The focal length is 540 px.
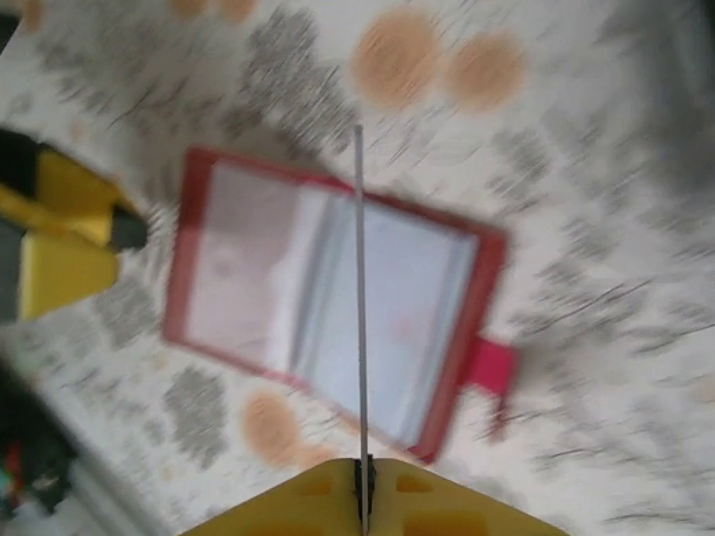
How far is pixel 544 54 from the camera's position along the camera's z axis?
0.647ft

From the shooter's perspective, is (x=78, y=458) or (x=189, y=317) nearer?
(x=189, y=317)

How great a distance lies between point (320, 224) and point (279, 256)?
28mm

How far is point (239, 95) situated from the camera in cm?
28.4

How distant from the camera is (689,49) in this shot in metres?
0.17

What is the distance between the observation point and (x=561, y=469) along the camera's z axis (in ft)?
0.66

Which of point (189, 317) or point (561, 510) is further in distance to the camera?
point (189, 317)

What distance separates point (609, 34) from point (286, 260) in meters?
0.16

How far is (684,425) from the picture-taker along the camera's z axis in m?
0.18

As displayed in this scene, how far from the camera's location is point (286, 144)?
0.27m

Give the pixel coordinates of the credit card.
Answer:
(360, 298)

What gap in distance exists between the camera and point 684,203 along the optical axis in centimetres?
17.5

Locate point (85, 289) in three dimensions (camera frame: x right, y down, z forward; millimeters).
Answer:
(-111, 9, 217)

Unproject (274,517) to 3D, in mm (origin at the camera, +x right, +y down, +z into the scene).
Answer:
(-11, 33, 70)

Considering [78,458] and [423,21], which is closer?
[423,21]

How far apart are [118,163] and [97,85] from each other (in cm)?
5.6

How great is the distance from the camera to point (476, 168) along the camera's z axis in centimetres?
21.4

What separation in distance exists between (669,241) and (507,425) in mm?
91
